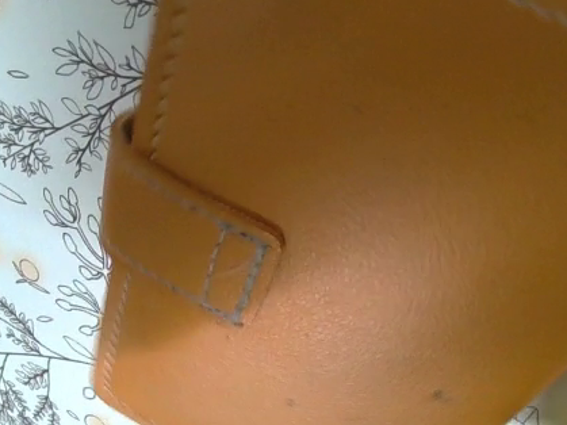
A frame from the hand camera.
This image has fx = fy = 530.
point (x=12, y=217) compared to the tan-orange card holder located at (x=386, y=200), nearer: tan-orange card holder located at (x=386, y=200)
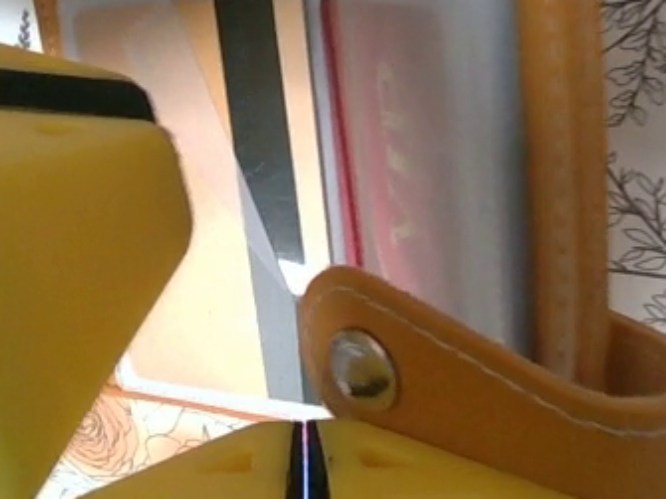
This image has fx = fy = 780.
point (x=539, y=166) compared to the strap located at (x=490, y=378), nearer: strap located at (x=490, y=378)
